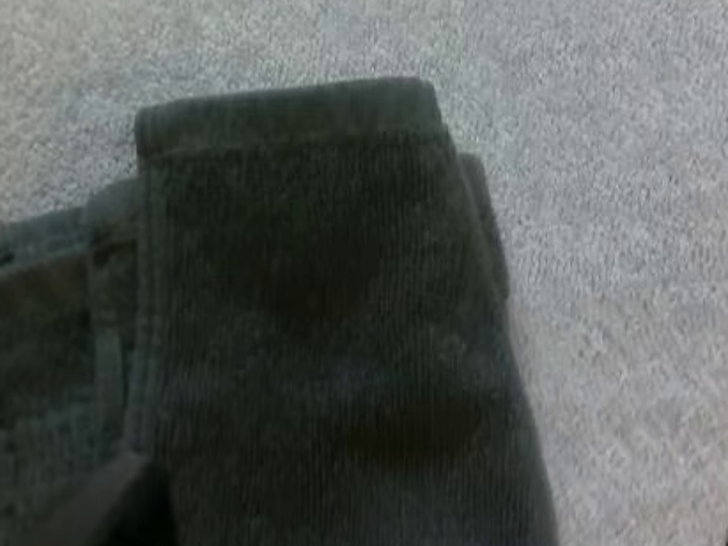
Q: Camera-to-surface at (682, 309) range? (Unit: cm) Tell me briefly.
A: The depth at the surface at (682, 309) is 33.6 cm.
Q: For the surface at (379, 270) and the surface at (590, 176), which is farther from the camera? Use a full sentence.
A: Comparing how far the surface at (379, 270) and the surface at (590, 176) are from the camera, the farther is the surface at (590, 176).
Q: What's the as-the-crow-flies distance from the surface at (240, 410) to the surface at (590, 176)? (Unit: cm) Use a full sentence.
A: The segment joining the surface at (240, 410) and the surface at (590, 176) has a length of 13.4 cm.
